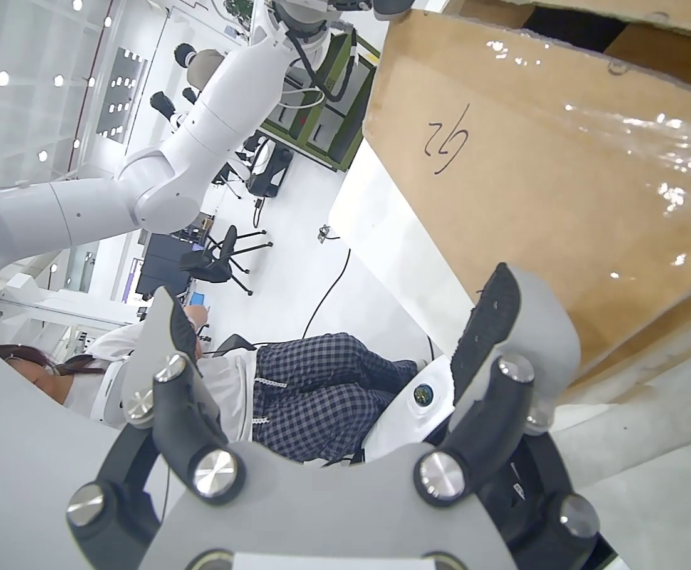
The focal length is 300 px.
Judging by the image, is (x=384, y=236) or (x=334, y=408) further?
(x=334, y=408)

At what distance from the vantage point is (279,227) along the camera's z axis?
9.775 ft

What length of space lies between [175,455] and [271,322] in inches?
98.25

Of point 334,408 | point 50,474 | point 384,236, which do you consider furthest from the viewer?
point 334,408

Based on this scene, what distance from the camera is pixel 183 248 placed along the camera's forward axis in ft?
14.609

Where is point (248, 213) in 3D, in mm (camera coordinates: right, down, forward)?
(-1312, -941, 3881)

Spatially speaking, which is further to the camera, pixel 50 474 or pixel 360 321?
pixel 360 321

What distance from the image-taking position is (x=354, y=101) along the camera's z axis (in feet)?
5.933

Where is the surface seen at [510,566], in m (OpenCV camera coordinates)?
(0.028, 0.048, 0.050)

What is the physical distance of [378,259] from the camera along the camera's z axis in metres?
0.516

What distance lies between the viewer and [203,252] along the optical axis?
10.245ft

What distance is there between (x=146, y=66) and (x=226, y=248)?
4649 mm

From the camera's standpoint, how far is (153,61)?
191.18 inches

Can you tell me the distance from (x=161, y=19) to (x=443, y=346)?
7.200m

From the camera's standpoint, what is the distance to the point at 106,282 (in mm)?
5050

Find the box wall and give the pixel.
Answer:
(546,156)

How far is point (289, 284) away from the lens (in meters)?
2.407

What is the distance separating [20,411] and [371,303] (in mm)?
1320
